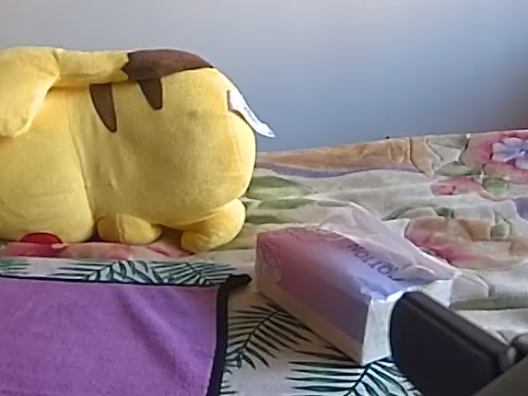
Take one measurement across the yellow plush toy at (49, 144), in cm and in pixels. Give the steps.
True size ≈ 21.4 cm
Edges: (49, 233), (51, 49)
Apparent size = √((51 − 49)² + (233 − 49)²) = 184 px
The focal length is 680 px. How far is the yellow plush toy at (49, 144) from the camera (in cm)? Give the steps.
Depth = focal length × true size ÷ apparent size = 680 × 21.4 ÷ 184 = 79.1 cm
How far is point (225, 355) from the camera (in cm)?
48.1
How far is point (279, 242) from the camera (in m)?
0.555
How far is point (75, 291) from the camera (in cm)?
59.0
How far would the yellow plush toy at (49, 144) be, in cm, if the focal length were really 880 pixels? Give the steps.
Depth = focal length × true size ÷ apparent size = 880 × 21.4 ÷ 184 = 102.3 cm
